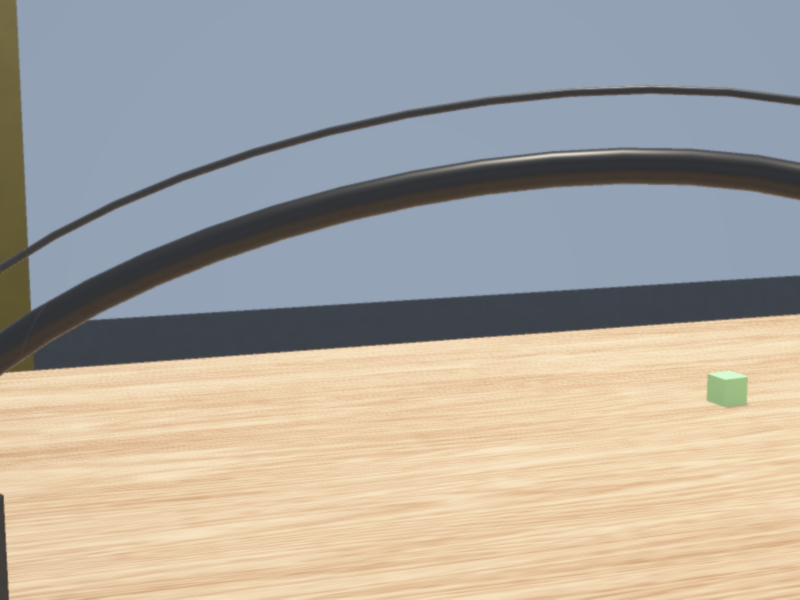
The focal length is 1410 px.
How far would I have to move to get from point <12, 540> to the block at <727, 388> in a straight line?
Approx. 447 mm.
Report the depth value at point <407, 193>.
Approx. 484 mm.
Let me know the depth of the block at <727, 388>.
Approx. 873 mm.
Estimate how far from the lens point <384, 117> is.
Approx. 524 mm.
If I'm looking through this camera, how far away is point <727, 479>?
Approx. 728 mm.
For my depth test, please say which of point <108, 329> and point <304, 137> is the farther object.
Point <108, 329>.
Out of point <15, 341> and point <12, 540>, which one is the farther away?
Point <12, 540>.
